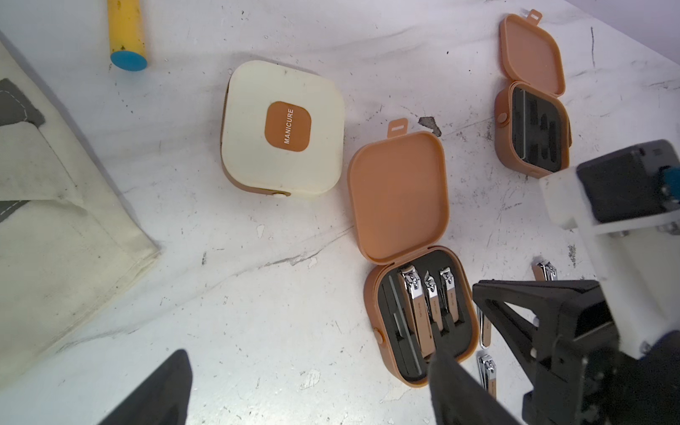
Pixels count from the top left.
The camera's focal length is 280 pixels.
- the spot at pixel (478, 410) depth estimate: 8 cm.
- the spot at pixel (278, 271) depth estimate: 25 cm.
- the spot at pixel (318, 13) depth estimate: 30 cm.
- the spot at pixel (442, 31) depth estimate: 37 cm.
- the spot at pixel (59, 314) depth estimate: 18 cm.
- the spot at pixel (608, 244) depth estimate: 16 cm.
